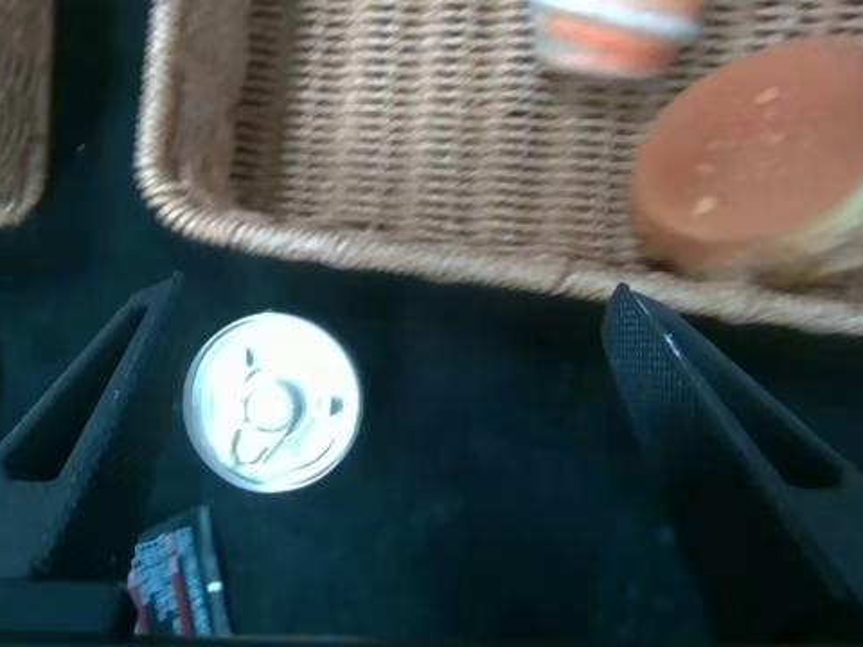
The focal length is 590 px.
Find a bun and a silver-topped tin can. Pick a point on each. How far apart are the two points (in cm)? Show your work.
Bun: at (781, 160), depth ≈ 16.7 cm
Silver-topped tin can: at (268, 403), depth ≈ 21.7 cm
Offset in the image plane ≈ 17.3 cm
Depth offset = 21.7 - 16.7 = 5.0 cm
Distance = √(offset in the image plane² + depth offset²) = √(17.3² + 5.0²) = 18.0 cm
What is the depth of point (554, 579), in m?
0.244
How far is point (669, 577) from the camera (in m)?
0.238
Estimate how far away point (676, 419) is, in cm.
9.8
